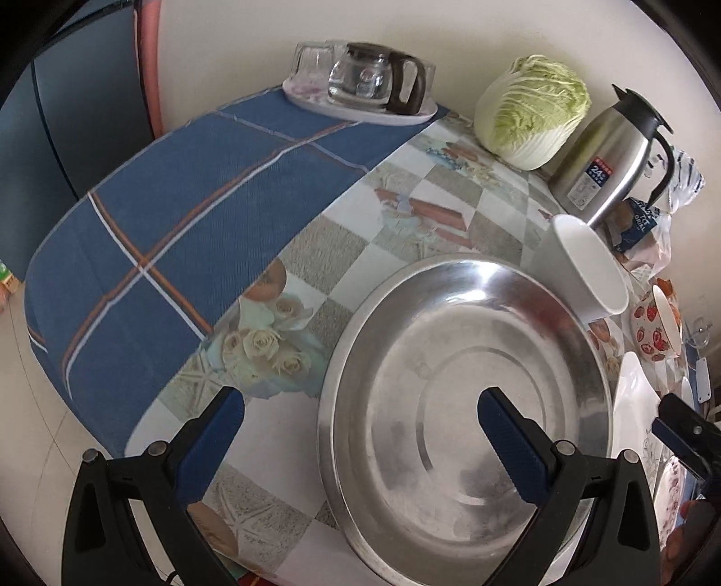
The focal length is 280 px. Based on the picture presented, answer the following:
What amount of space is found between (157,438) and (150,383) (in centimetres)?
3.6

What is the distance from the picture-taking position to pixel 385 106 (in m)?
0.332

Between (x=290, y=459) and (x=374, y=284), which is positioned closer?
(x=290, y=459)

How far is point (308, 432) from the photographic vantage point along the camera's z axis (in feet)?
0.465

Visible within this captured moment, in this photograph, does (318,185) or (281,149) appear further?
(281,149)

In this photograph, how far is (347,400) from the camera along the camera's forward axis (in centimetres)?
13.8

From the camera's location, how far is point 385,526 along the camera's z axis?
11.8cm

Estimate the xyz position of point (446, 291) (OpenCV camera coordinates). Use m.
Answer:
(0.063, -0.013, 0.192)

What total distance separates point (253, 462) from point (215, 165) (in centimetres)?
27.5

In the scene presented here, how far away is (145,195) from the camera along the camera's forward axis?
20.1cm

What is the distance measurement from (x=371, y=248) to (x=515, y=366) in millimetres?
147

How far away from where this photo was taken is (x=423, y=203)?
0.253 metres

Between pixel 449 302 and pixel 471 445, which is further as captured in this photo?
pixel 449 302

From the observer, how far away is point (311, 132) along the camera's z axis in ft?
0.943

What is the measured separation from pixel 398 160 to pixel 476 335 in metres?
0.216

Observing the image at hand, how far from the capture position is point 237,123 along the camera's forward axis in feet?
0.922

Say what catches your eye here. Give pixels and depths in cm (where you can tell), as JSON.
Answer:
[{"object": "wide steel basin", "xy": [463, 405], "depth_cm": 16.5}, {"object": "white MAX bowl", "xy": [590, 269], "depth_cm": 22.4}, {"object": "glass teapot", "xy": [360, 86]}]

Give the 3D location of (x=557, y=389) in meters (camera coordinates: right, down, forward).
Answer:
(0.170, 0.068, 0.185)
